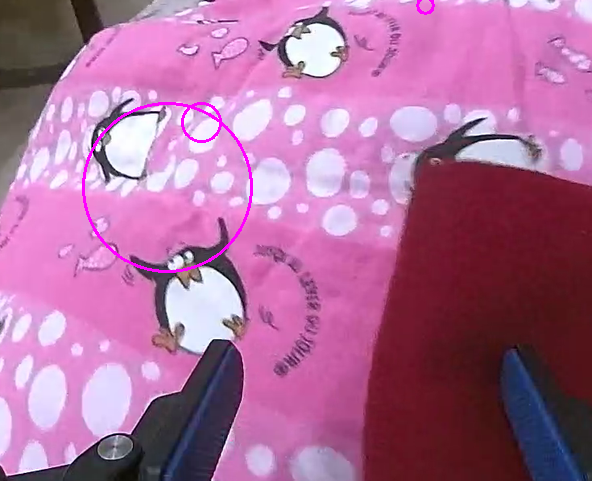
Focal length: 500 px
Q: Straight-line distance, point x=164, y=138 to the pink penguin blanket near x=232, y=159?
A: 50mm
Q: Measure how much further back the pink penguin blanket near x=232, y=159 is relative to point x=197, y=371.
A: 111mm
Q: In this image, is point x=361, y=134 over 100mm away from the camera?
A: Yes
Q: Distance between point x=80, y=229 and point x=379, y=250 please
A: 135mm
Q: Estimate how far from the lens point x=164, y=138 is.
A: 242mm
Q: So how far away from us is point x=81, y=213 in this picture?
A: 229mm
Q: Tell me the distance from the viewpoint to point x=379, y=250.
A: 178mm
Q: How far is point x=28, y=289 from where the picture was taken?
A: 191mm
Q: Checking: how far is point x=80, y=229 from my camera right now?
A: 214mm
